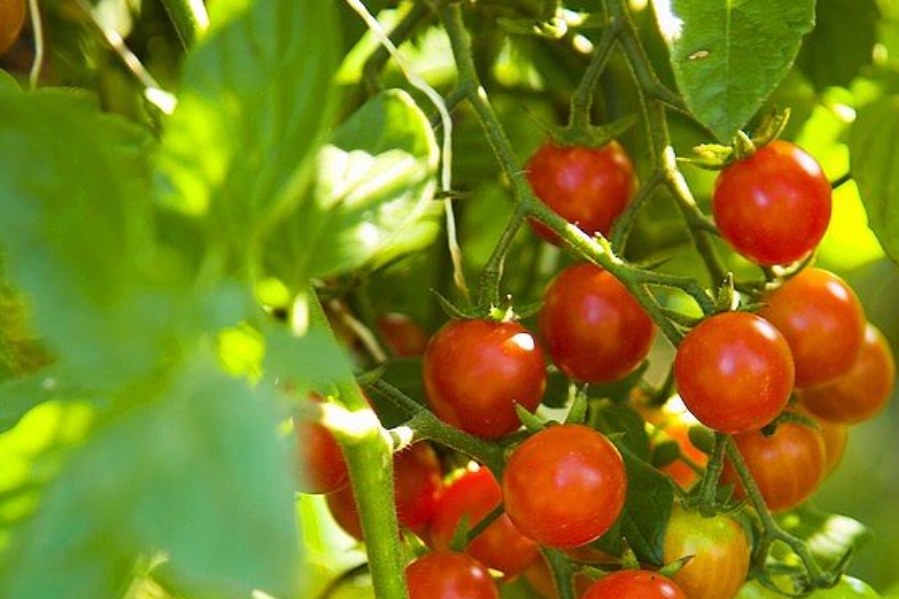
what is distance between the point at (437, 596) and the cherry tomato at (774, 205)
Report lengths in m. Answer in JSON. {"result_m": 0.117}
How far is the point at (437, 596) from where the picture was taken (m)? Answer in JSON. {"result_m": 0.564}
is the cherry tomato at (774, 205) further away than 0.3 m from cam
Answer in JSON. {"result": true}
